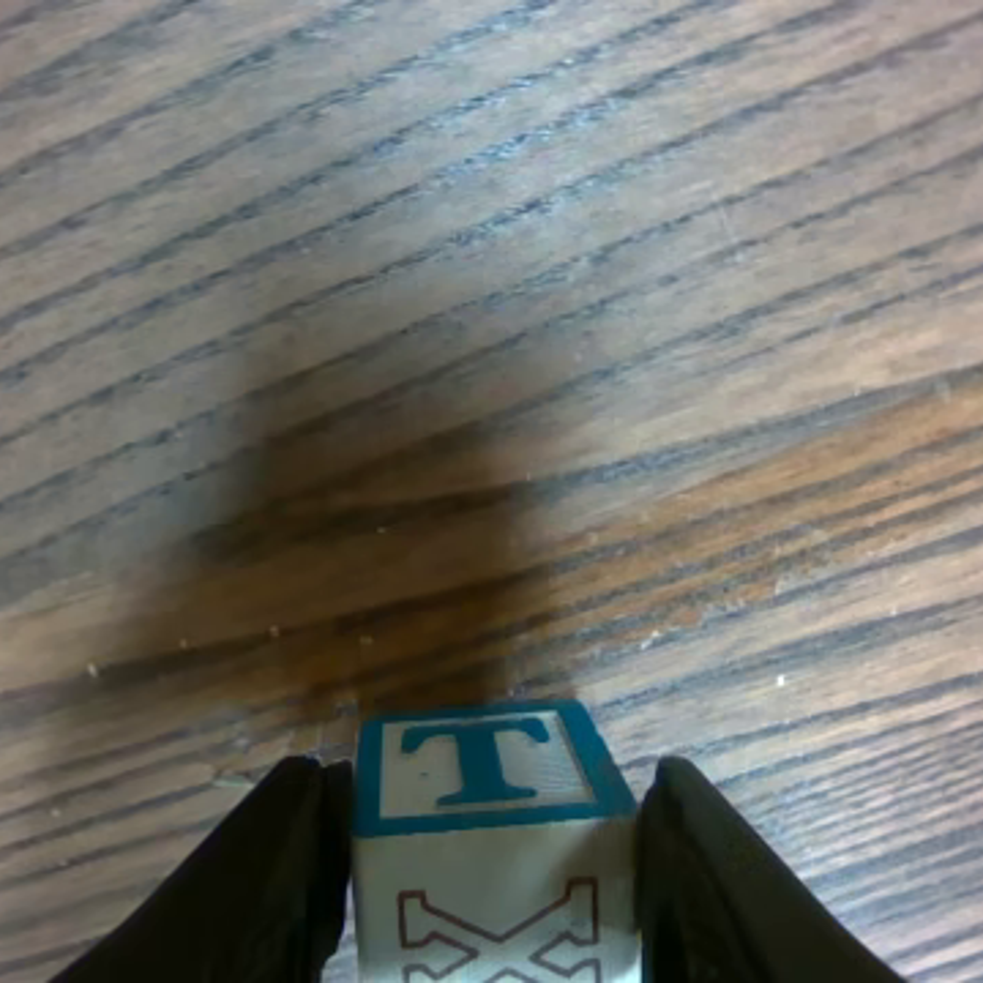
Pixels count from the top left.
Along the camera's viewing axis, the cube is 92 mm out.
